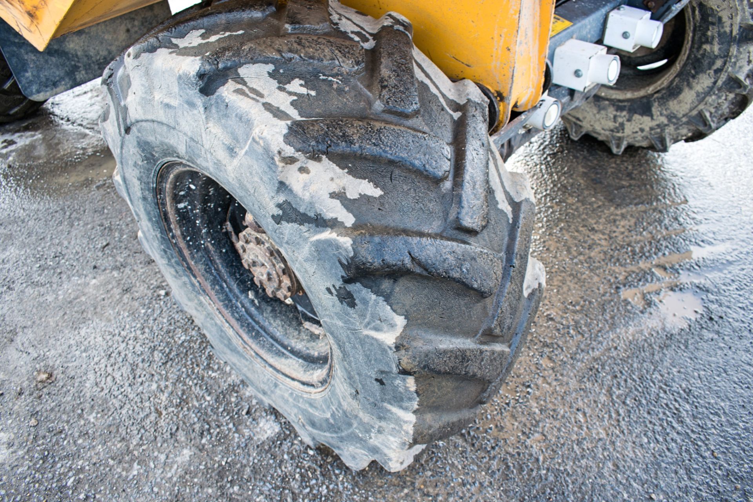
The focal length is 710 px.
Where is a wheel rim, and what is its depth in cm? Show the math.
Pixel: (235, 284)
Edge pixels: (161, 168), (317, 390)
Apparent size = √((317 - 161)² + (390 - 168)²) = 271 px
Physical size ≈ 61.3 cm
Depth = focal length × physical size / apparent size = 710 × 61.3 / 271 = 160.6 cm
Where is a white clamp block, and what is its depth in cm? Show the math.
Pixel: (584, 65)
Edge pixels: (553, 63), (619, 67)
Apparent size = √((619 - 553)² + (67 - 63)²) = 66 px
Physical size ≈ 14.6 cm
Depth = focal length × physical size / apparent size = 710 × 14.6 / 66 = 157.1 cm
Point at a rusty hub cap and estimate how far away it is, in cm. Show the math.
Pixel: (265, 261)
Edge pixels: (228, 223), (291, 300)
Apparent size = √((291 - 228)² + (300 - 223)²) = 99 px
Physical size ≈ 20.9 cm
Depth = focal length × physical size / apparent size = 710 × 20.9 / 99 = 149.9 cm
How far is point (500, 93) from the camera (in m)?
1.30
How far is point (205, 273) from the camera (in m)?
1.63
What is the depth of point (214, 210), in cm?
159.5
